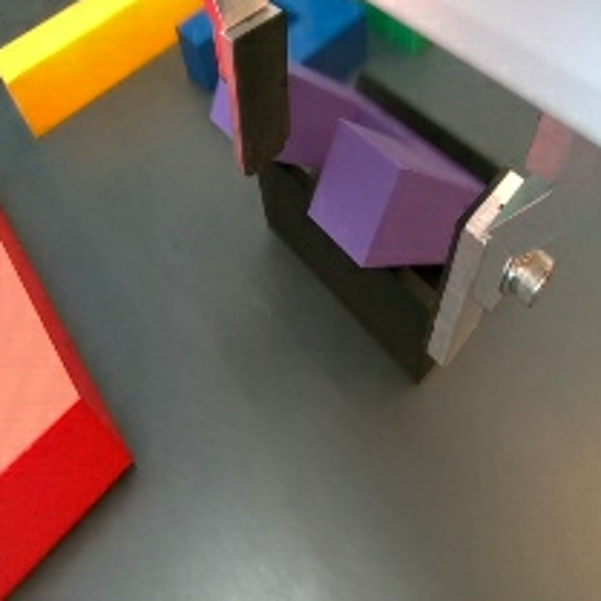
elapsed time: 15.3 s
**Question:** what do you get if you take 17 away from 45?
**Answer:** 45 minus 17 is 28.

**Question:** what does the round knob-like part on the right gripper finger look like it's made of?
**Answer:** it looks like shiny metal.

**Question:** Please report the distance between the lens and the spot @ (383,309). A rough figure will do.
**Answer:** 0.21 m.

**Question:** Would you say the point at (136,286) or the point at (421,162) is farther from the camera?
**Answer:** The point at (136,286).

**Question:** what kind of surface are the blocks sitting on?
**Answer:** they're on a smooth, dark grey surface.

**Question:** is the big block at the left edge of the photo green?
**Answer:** no, the big block at the left edge is red.

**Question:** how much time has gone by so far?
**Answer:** 15.3 seconds

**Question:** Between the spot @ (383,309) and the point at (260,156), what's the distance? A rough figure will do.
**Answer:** 0.08 m.

